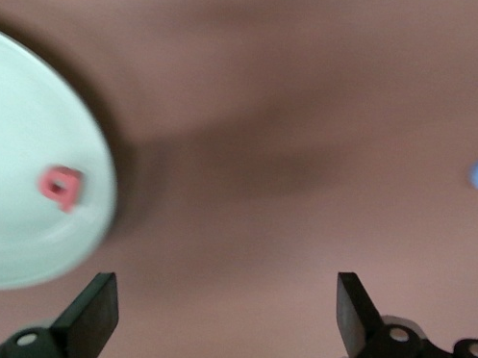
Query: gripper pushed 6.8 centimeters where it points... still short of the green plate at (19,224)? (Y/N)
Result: Y.
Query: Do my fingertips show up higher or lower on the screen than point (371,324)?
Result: Higher.
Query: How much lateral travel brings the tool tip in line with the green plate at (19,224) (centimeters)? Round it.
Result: left 16
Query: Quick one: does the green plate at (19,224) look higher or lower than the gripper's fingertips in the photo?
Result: Higher.
